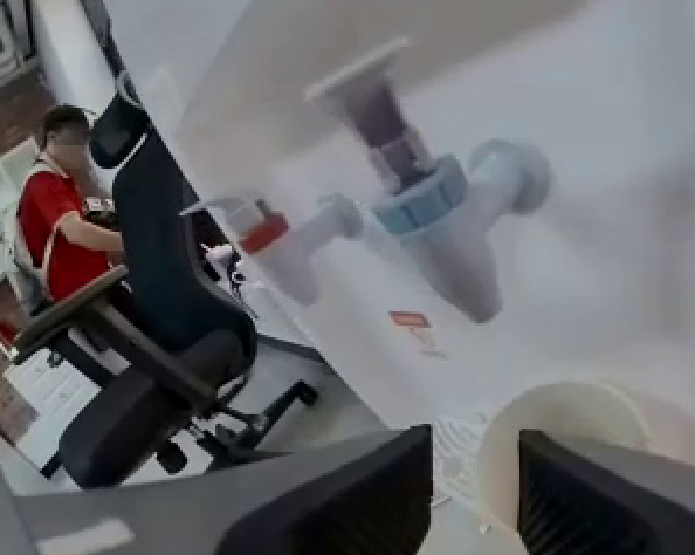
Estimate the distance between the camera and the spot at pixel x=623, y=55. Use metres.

That's 0.058 meters.

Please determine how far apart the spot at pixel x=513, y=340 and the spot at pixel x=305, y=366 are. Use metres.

1.311 meters

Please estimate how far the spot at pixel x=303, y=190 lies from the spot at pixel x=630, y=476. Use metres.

Around 0.192 meters, point to point.

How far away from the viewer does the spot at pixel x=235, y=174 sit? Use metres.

It's about 0.211 meters away.

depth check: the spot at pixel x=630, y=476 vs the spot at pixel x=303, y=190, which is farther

Probably the spot at pixel x=303, y=190.

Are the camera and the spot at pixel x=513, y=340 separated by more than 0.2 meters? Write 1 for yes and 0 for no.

0

